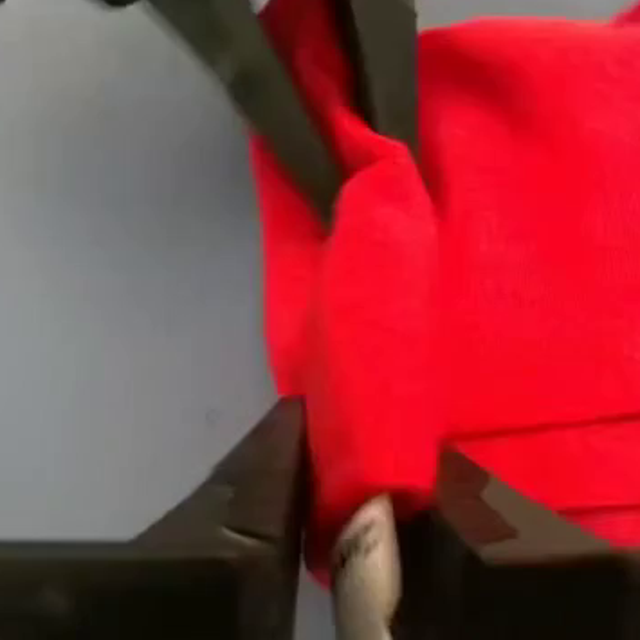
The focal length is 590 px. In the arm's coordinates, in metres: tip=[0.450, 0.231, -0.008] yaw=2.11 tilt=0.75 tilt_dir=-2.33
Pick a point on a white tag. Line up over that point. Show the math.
White tag: pixel (357, 554)
Spot straight below the gripper: (336, 416)
Error right in the image ≈ 0.007 m
Error up in the image ≈ -0.023 m
Image right, in the arm's axes = (cos(yaw), sin(yaw)) = (cos(2.11), sin(2.11)) = (-0.513, 0.858)
Image up, in the arm's axes = (-sin(yaw), cos(yaw)) = (-0.858, -0.513)
Move = error right * image right + error up * image up = 0.007 * (-0.513, 0.858) + (-0.023) * (-0.858, -0.513) = (0.016, 0.018) m
Goal = tip + move = (0.450, 0.231) + (0.016, 0.018) = (0.466, 0.249) m
Distance to move = sqrt(0.016^2 + 0.018^2) = 0.024 m
Lined up before the move (within 0.02 m)? 0.024 >= 0.02, so no
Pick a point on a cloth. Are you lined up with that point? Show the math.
Cloth: pixel (566, 228)
Spot straight below the gripper: (336, 416)
Error right in the image ≈ 0.047 m
Error up in the image ≈ 0.035 m
Image right, in the arm's axes = (cos(yaw), sin(yaw)) = (cos(2.11), sin(2.11)) = (-0.513, 0.858)
Image up, in the arm's axes = (-sin(yaw), cos(yaw)) = (-0.858, -0.513)
Move = error right * image right + error up * image up = 0.047 * (-0.513, 0.858) + 0.035 * (-0.858, -0.513) = (-0.054, 0.022) m
Goal = tip + move = (0.450, 0.231) + (-0.054, 0.022) = (0.396, 0.253) m
Distance to move = sqrt((-0.054)^2 + 0.022^2) = 0.058 m
Lined up (within 0.02 m)? 0.058 >= 0.02, so no
